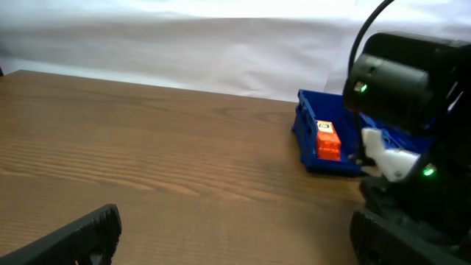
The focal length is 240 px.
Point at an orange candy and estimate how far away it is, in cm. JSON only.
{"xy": [328, 140], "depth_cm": 39.5}
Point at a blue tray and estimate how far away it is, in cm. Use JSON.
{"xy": [307, 129], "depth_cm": 40.7}
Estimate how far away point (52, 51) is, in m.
0.595
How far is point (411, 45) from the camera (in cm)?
16.4
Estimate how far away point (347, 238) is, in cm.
28.8
